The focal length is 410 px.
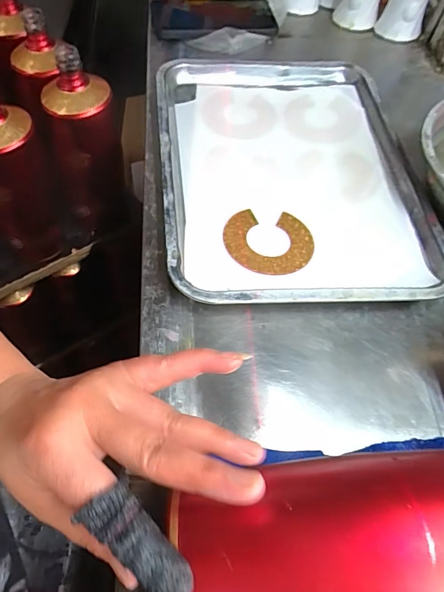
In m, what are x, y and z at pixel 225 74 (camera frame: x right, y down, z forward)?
(-0.001, -0.256, 0.540)

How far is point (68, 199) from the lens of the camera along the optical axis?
52.4 centimetres

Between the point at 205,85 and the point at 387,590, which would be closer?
the point at 387,590

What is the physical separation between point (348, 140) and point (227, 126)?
0.134m

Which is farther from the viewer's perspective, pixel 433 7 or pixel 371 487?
pixel 433 7

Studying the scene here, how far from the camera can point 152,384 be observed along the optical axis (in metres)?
0.216

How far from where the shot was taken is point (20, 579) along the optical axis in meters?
0.213

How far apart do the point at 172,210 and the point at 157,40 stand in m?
0.331

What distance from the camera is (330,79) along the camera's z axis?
0.566m

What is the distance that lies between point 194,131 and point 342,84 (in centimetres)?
19.4

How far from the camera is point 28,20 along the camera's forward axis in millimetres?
493

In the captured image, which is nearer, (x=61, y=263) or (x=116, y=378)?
(x=116, y=378)

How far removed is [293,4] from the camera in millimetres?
674

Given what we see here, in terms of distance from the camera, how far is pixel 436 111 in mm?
476

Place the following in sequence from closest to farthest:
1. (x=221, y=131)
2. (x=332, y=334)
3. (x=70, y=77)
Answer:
(x=332, y=334), (x=70, y=77), (x=221, y=131)

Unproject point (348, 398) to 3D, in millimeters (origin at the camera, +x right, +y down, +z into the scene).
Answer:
(100, 85, 337)

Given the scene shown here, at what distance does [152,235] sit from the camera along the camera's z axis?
0.392m

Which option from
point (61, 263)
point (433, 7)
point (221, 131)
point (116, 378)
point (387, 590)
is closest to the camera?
point (387, 590)

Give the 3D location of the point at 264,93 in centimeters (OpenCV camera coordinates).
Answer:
(4.6, -23.6, 55.2)

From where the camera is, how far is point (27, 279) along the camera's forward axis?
554mm

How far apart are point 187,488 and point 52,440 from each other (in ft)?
0.204

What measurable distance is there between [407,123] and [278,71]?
0.198 metres

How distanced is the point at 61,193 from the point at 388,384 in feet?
1.390
